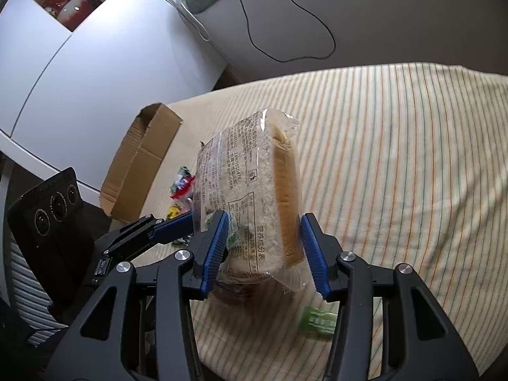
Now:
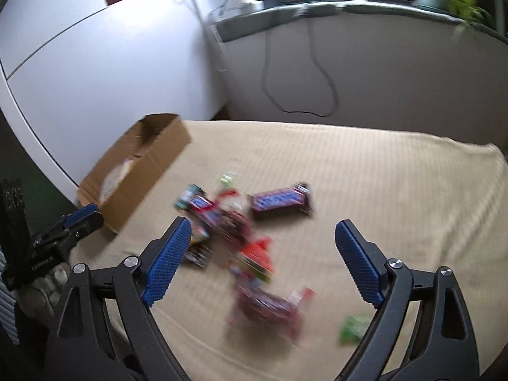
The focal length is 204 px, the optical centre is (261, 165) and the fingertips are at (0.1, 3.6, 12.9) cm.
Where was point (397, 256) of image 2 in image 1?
[381, 239]
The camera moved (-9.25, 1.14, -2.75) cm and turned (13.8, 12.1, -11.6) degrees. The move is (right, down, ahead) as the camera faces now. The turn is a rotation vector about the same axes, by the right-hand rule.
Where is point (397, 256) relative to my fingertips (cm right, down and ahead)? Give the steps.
Same point in image 1: (381, 239)
Lens distortion: too large to triangulate
Depth ≈ 15.9 cm
Right of the camera ≈ 14.1 cm
Down from the camera ≈ 9.4 cm
Offset = (right, down, depth) - fingertips = (14.1, 9.4, 15.9) - (0.1, 3.6, 12.9) = (14.0, 5.8, 3.0) cm
Between the fingers? no
